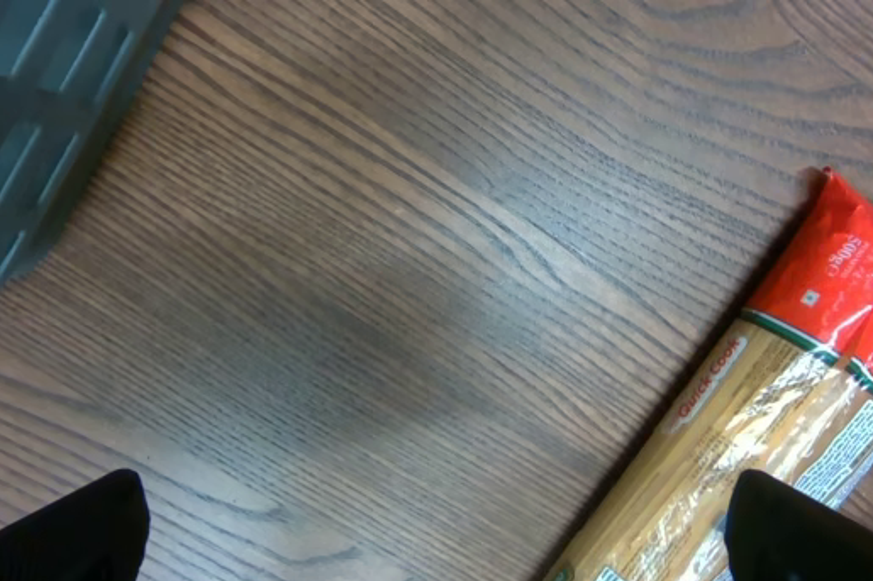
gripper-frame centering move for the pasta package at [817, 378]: 15.6 centimetres to the right, 5.0 centimetres down
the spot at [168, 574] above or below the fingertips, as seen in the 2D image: below
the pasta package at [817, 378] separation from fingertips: 19.9 centimetres
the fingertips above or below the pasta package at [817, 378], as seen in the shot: below
